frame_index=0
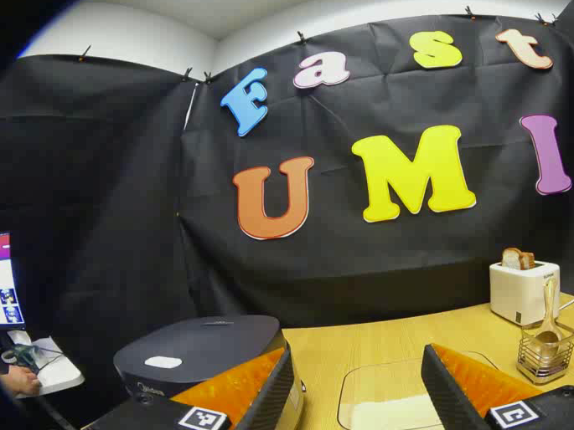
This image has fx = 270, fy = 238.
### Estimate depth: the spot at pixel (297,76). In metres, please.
0.952 m

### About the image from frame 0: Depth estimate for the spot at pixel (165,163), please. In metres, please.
1.062 m

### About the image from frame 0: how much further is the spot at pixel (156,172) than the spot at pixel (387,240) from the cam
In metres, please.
0.299 m

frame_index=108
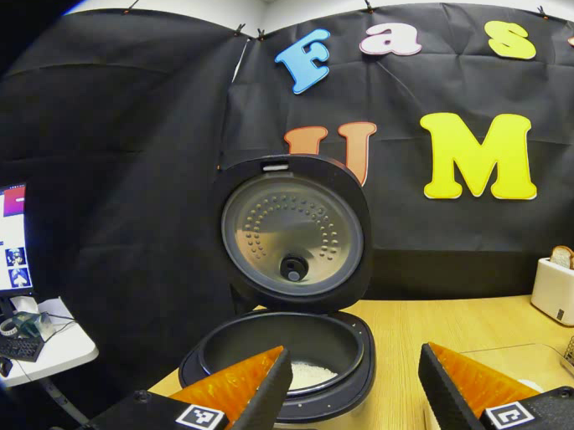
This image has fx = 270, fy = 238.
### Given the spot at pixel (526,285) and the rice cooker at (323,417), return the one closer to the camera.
the rice cooker at (323,417)

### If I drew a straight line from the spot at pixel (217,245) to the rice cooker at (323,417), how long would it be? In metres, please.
0.291 m

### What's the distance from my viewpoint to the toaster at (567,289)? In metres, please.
0.319 m

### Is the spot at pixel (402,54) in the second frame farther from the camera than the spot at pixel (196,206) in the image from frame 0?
no

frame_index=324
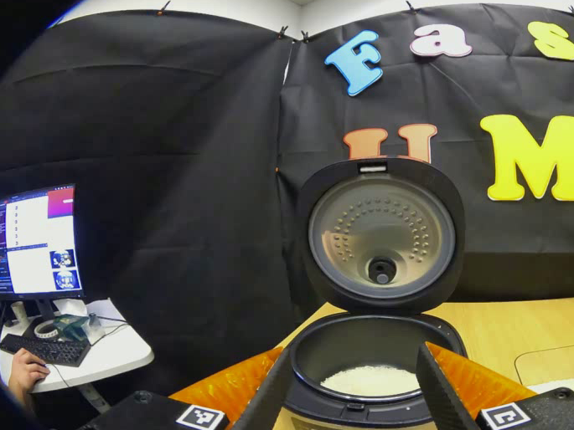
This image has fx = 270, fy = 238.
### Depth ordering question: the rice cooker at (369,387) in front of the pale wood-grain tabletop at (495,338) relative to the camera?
yes

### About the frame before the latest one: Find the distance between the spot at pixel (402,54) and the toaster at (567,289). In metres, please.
0.959 m

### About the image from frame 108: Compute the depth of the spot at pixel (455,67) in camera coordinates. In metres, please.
0.602 m

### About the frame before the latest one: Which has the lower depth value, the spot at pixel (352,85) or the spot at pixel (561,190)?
the spot at pixel (561,190)

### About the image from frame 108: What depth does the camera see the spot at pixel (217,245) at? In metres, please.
0.383 m

